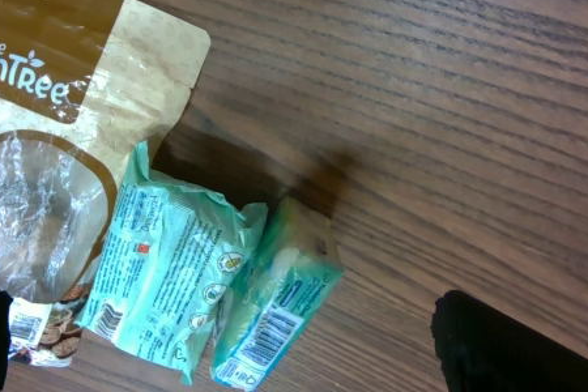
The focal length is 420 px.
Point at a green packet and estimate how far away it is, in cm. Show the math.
Pixel: (182, 241)
Opposite edges: (109, 235), (224, 291)
Apparent span = sqrt((224 - 109)^2 + (291 - 235)^2) = 128 px
Real span: about 6.3 cm
Depth = focal length * real span / apparent span = 420 * 6.3 / 128 = 20.7 cm
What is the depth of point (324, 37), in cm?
19.1
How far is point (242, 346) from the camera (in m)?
0.178
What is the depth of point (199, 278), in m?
0.202
